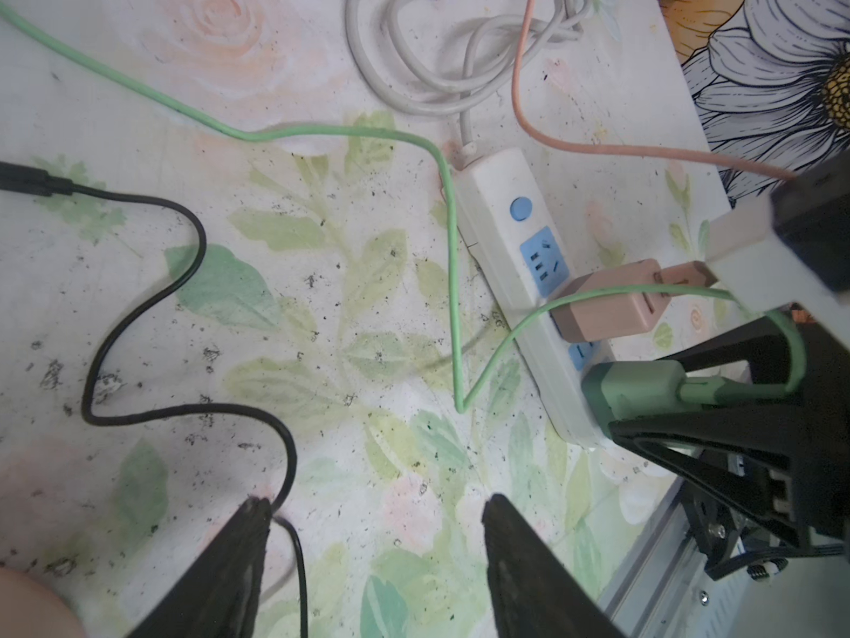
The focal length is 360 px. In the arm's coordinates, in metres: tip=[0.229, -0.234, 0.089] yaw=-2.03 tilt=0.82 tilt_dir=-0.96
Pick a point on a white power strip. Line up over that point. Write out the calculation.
White power strip: at (507, 228)
Spot straight below the gripper: (294, 472)
Offset right in the image ≈ 0.115 m
Offset up in the image ≈ 0.122 m
Image right, in the arm's axes = (cos(yaw), sin(yaw)) = (cos(-2.03), sin(-2.03)) = (-0.443, -0.896)
Image up, in the arm's axes = (-sin(yaw), cos(yaw)) = (0.896, -0.443)
Move = offset right × image right + offset up × image up = 0.115 × (-0.443, -0.896) + 0.122 × (0.896, -0.443) = (0.058, -0.157) m
New position = tip + move = (0.229, -0.234) + (0.058, -0.157) = (0.287, -0.391) m
Distance to move = √(0.058² + (-0.157)²) = 0.167 m
Already lined up (within 0.02 m)? 0.167 ≥ 0.02, so no
